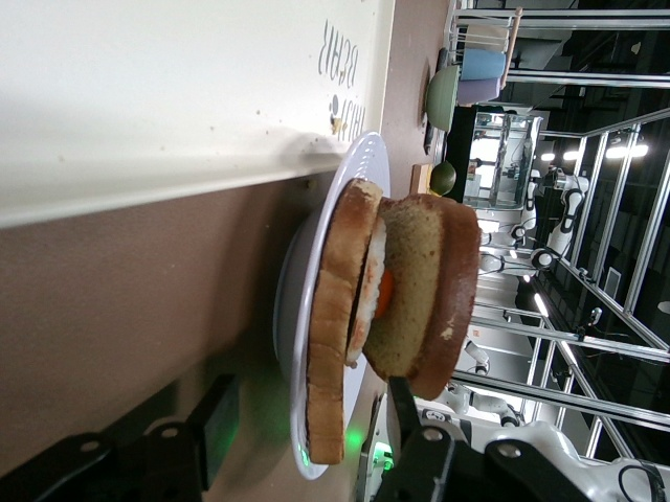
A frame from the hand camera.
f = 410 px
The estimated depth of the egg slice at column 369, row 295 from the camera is 203 millimetres.
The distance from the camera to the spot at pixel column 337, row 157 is 290 millimetres.
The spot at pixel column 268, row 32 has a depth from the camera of 171 millimetres.
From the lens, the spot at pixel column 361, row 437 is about 682 millimetres away.
